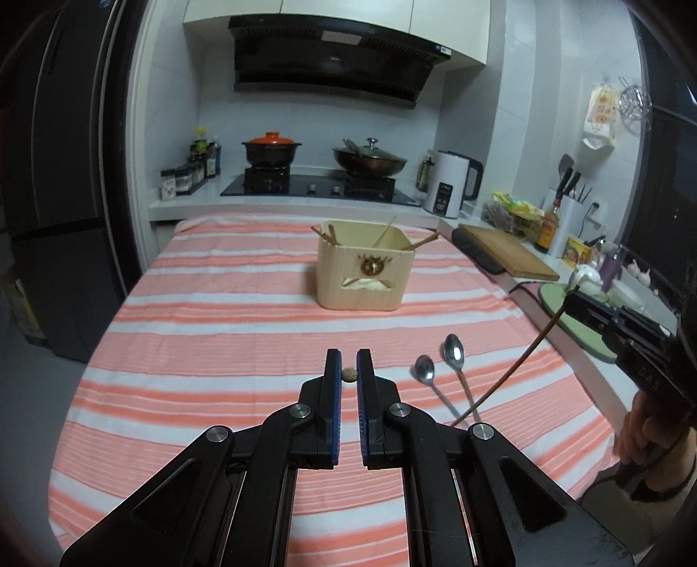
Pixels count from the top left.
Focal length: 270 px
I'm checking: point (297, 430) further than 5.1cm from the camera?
Yes.

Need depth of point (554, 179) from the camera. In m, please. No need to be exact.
Around 0.80m.

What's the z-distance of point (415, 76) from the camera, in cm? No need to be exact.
Around 94cm.

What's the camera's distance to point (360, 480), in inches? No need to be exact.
Around 9in.

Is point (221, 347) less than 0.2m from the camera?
No.

